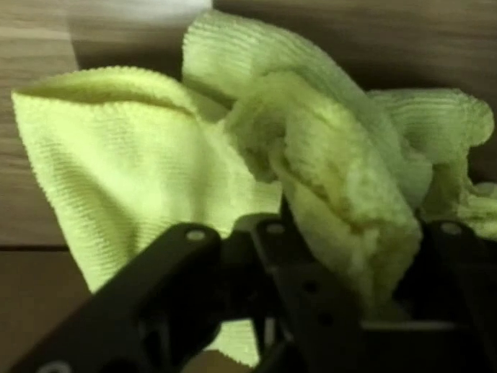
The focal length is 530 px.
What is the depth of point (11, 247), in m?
0.27
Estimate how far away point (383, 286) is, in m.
0.11
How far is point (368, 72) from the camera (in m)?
0.17
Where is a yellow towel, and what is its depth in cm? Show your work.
Location: (161, 152)
Endpoints: (21, 138), (469, 179)
Span in pixels = sqrt((469 - 21)^2 + (179 - 138)^2) = 450 px
Actual span: about 14.0 cm
Distance from the camera = focal length * actual span / span in pixels = 530 * 14.0 / 450 = 16.5 cm
